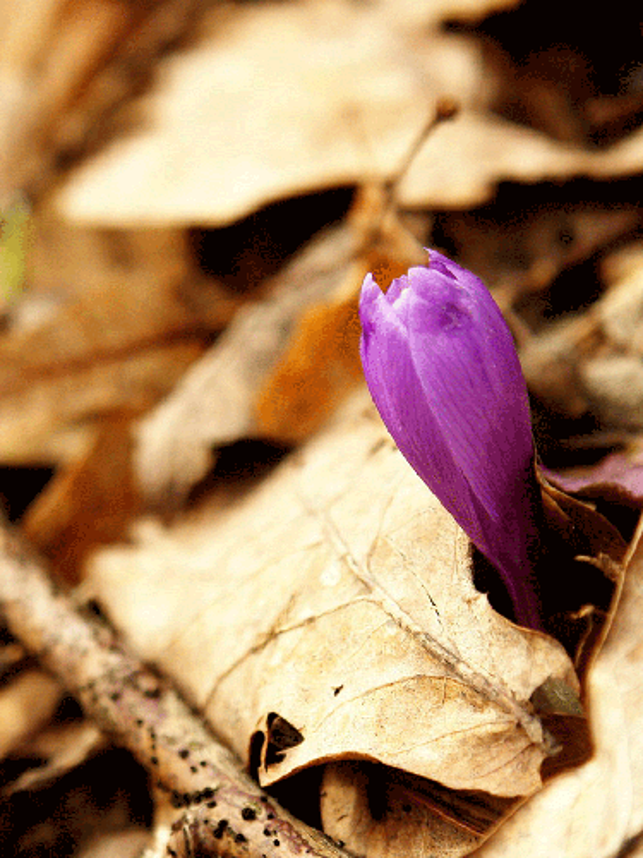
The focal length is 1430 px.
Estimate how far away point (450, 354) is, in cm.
17.5
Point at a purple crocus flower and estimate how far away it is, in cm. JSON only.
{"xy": [456, 409], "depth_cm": 17.7}
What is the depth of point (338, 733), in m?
0.188
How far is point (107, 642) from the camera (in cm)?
23.2
